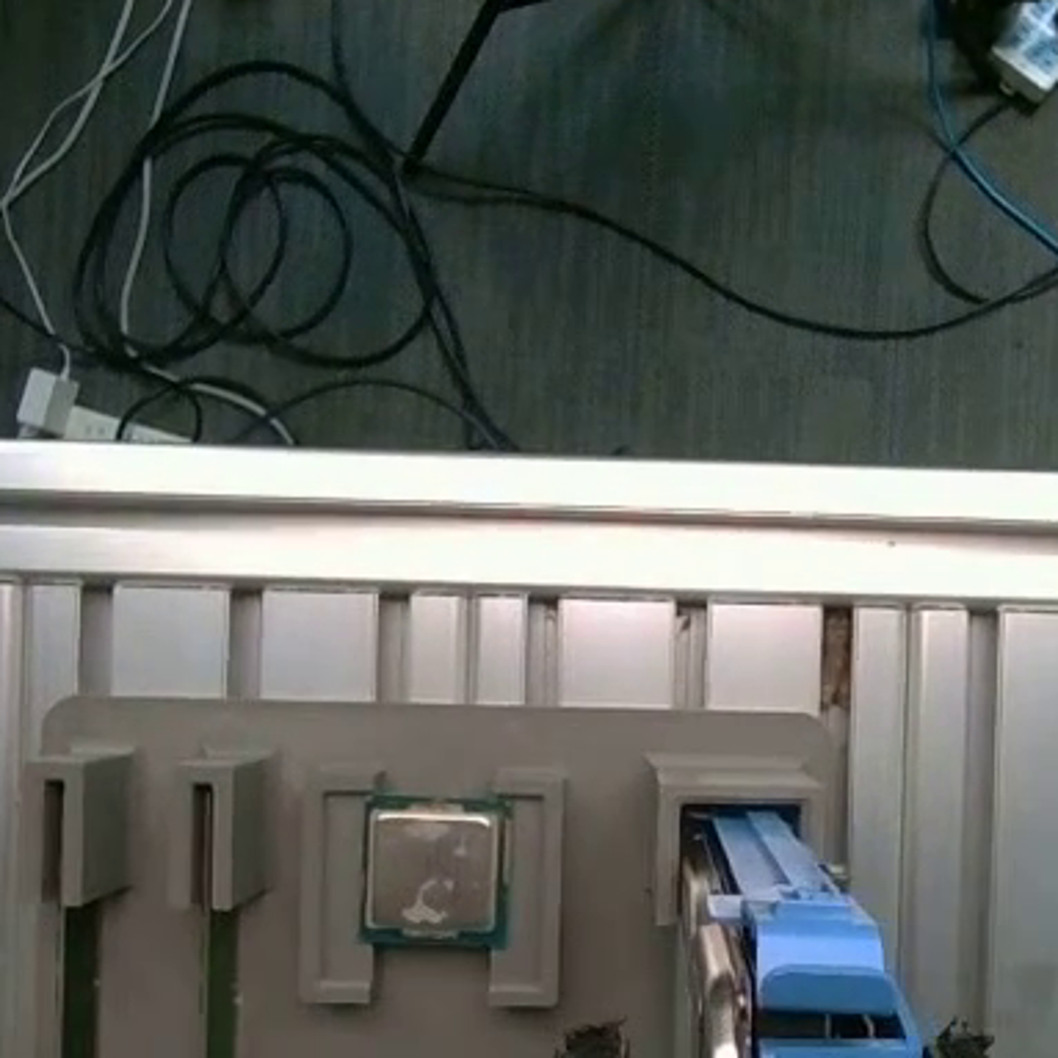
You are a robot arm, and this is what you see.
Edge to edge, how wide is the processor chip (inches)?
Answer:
1.4 inches
